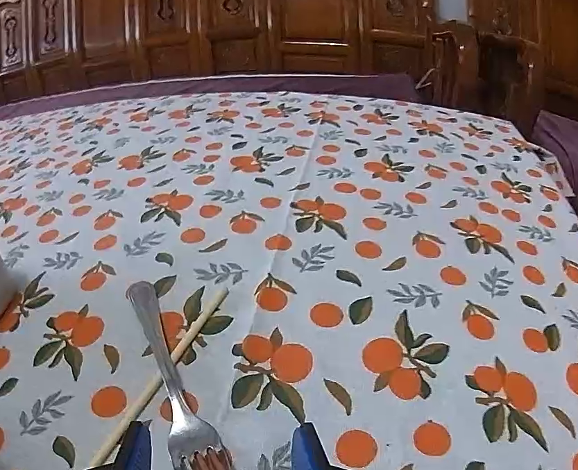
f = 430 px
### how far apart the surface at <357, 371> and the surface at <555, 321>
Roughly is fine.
About 0.16m apart.

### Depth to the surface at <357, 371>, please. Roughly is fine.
Maybe 0.23m.

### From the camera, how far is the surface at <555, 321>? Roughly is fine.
Around 0.26m.

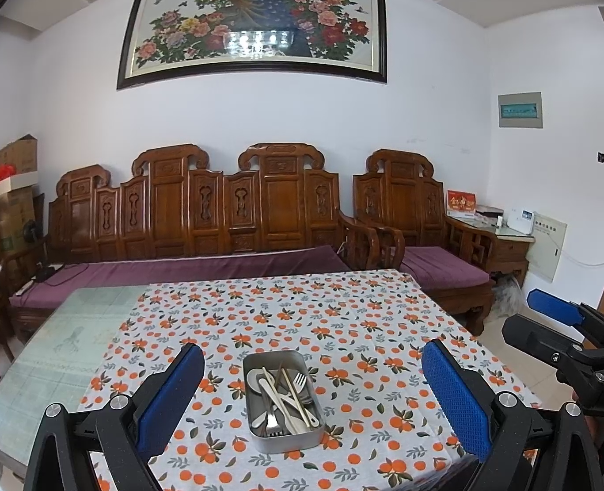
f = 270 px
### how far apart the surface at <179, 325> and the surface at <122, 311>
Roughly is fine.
About 0.24m apart.

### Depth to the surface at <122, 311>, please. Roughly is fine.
Maybe 0.72m.

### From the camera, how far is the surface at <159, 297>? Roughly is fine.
Around 0.83m.

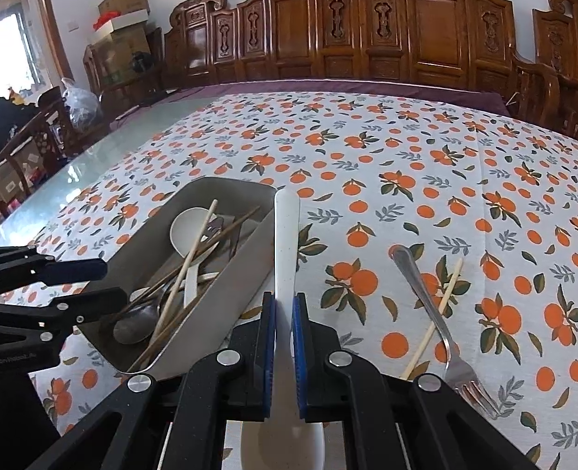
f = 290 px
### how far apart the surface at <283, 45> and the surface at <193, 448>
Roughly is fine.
About 1.56m apart.

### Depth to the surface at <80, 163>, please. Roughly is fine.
Maybe 0.66m.

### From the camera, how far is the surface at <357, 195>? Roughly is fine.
Around 0.33m.

